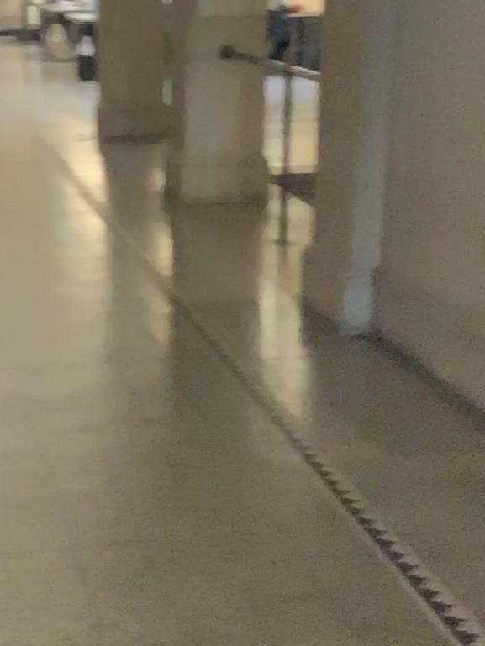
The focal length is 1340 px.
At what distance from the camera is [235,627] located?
3.19 m

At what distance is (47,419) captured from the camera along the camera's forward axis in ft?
15.3

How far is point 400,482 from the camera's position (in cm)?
414

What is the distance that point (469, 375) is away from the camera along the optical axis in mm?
4847

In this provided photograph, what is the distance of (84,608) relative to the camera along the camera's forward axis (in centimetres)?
327

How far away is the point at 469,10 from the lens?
15.9ft

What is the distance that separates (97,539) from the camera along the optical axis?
3678mm

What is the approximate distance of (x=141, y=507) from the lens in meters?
3.91
